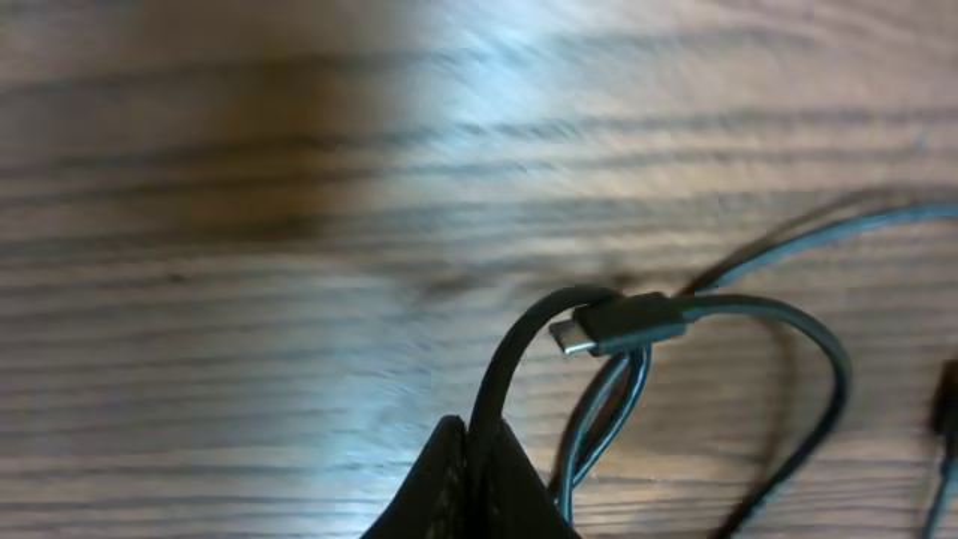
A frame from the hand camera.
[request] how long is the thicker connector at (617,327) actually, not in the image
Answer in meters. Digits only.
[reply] 0.029
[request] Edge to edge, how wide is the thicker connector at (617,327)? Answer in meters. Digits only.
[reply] 0.011
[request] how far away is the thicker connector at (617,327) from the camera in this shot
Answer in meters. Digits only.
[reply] 0.107
